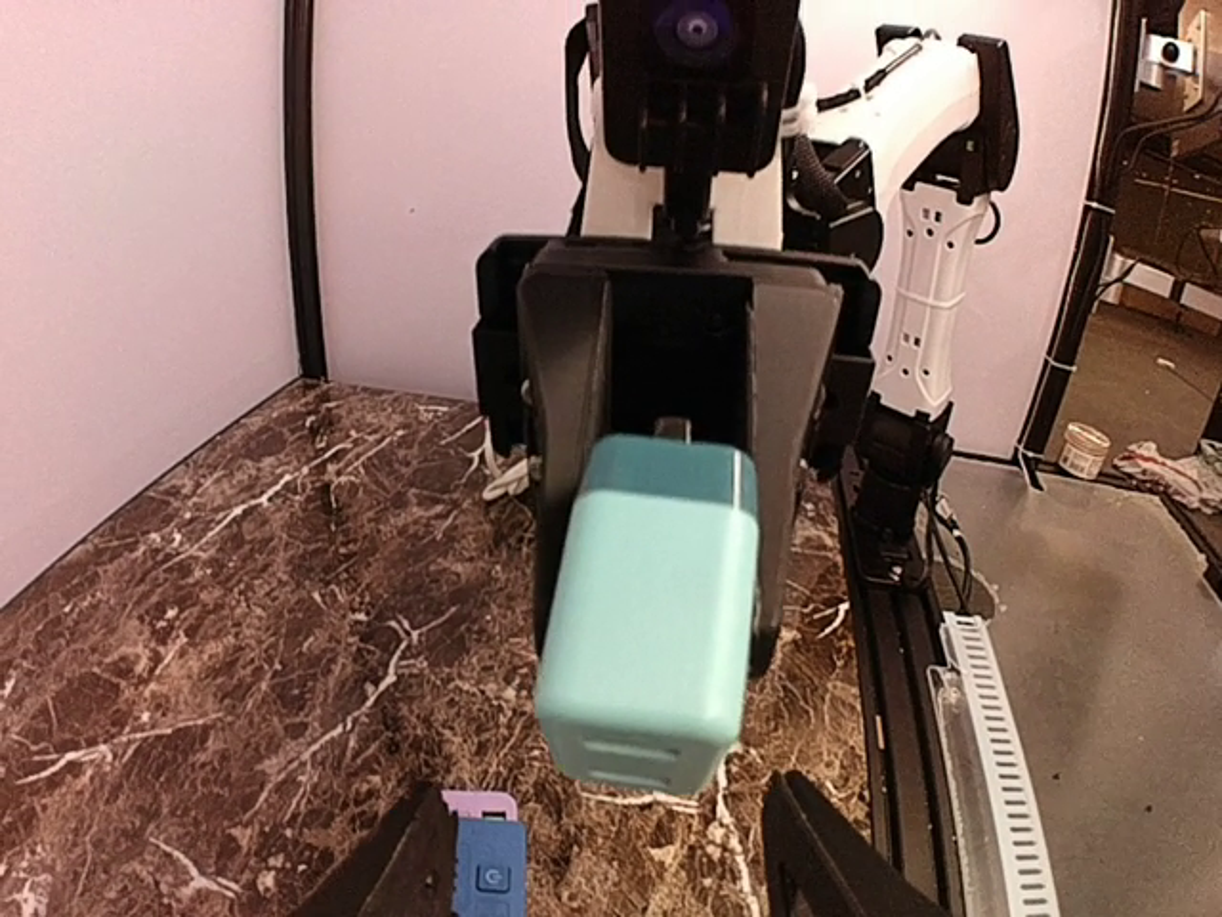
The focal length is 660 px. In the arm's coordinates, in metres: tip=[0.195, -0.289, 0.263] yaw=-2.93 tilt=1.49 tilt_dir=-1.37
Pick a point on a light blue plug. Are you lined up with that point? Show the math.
Light blue plug: pixel (642, 669)
Where the gripper would land if lowered straight down: (611, 808)
Gap right in the image ≈ 0.001 m
Gap up in the image ≈ -0.001 m
Image right, in the arm's axes = (cos(yaw), sin(yaw)) = (cos(-2.93), sin(-2.93)) = (-0.978, -0.210)
Image up, in the arm's axes = (-sin(yaw), cos(yaw)) = (0.210, -0.978)
Move = gap right * image right + gap up * image up = 0.001 * (-0.978, -0.210) + (-0.001) * (0.210, -0.978) = (-0.001, 0.001) m
Goal = tip + move = (0.195, -0.289) + (-0.001, 0.001) = (0.194, -0.288) m
Length of the move = sqrt((-0.001)^2 + 0.001^2) = 0.001 m
Lined up (within 0.02 m)? 0.001 < 0.02, so yes
